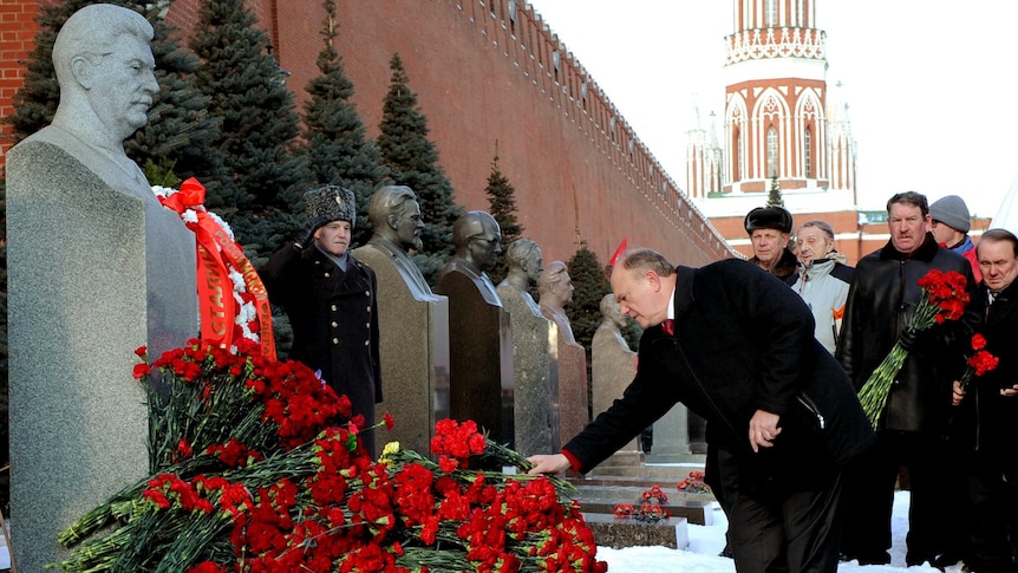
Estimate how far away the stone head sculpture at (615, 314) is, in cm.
1297.7
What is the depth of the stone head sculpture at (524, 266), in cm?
978.9
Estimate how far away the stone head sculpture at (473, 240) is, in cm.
808.6
